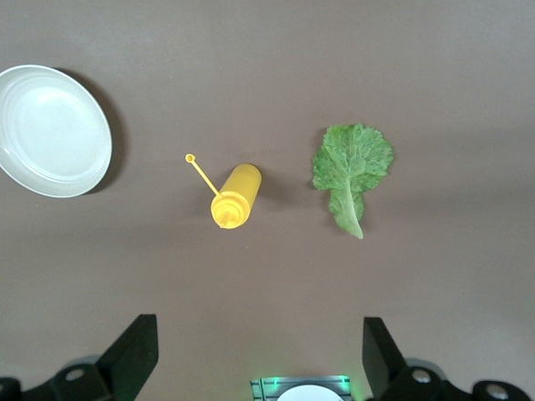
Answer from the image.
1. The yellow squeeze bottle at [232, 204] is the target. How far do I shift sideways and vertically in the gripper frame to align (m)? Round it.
0.05 m to the left, 0.02 m up.
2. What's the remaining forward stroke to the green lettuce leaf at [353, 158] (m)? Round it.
Around 0.37 m.
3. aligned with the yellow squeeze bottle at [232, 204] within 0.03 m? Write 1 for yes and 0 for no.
0
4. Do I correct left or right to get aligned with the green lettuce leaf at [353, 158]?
Right.
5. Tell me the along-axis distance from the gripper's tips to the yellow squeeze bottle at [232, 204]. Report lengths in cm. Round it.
Around 25 cm.
